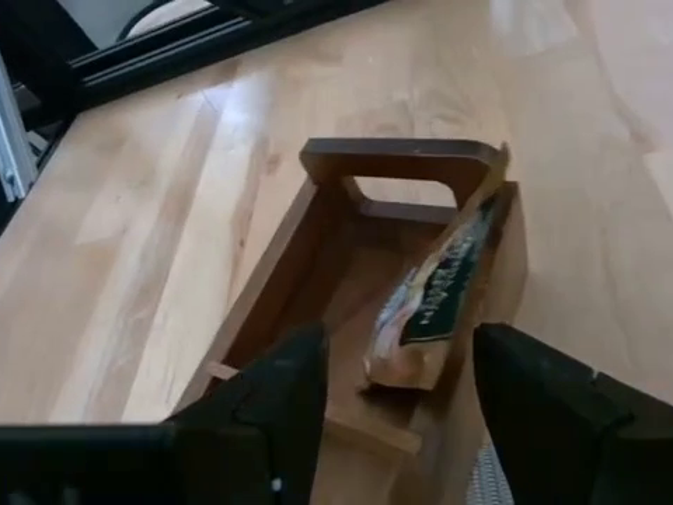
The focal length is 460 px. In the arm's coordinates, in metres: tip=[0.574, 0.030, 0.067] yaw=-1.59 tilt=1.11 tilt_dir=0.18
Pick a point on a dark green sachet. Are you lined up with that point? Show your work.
Dark green sachet: at (428, 302)
Going straight down, the gripper lands at: (400, 333)
Error right in the image ≈ 0.009 m
Error up in the image ≈ 0.004 m
Image right, in the arm's axes = (cos(yaw), sin(yaw)) = (cos(-1.59), sin(-1.59)) = (-0.019, -1.000)
Image up, in the arm's axes = (-sin(yaw), cos(yaw)) = (1.000, -0.019)
Move = error right × image right + error up × image up = 0.009 × (-0.019, -1.000) + 0.004 × (1.000, -0.019) = (0.004, -0.009) m
Goal = tip + move = (0.574, 0.030) + (0.004, -0.009) = (0.578, 0.021) m
Length of the move = √(0.004² + (-0.009)²) = 0.010 m
Lined up (within 0.02 m)? 0.010 < 0.02, so yes
